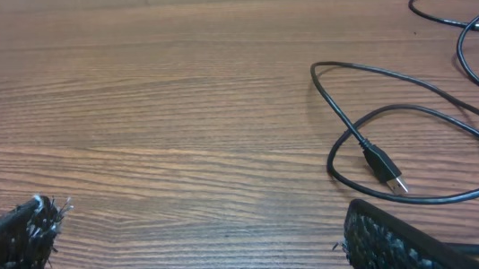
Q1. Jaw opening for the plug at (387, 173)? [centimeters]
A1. 1.8cm

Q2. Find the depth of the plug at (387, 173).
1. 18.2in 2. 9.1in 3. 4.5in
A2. 2

